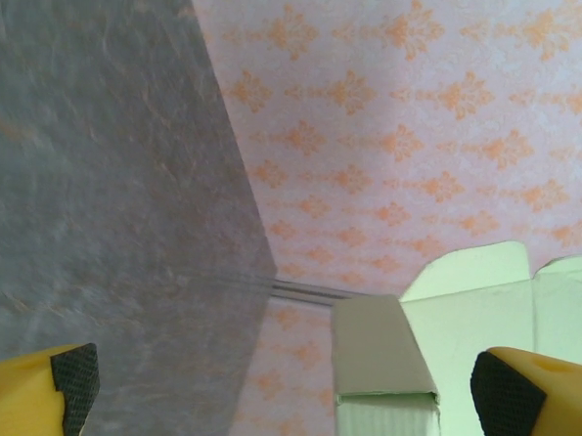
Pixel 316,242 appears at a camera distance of 71.0cm.
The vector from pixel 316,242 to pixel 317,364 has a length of 25.0cm.
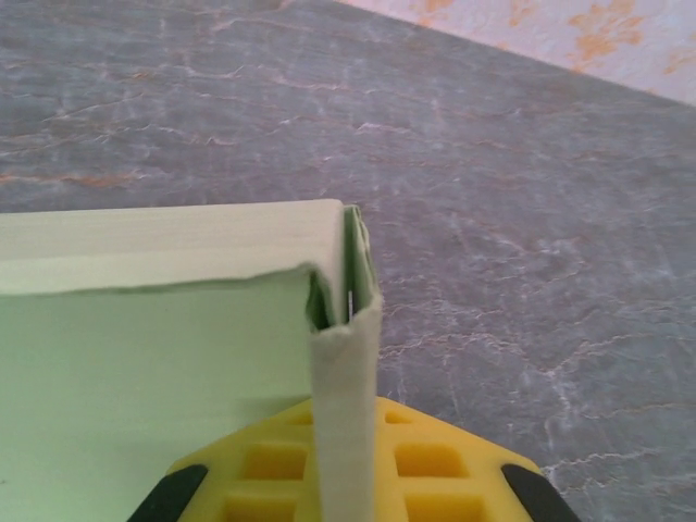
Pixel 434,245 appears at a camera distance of 23.3cm.
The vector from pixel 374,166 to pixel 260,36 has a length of 14.5cm.
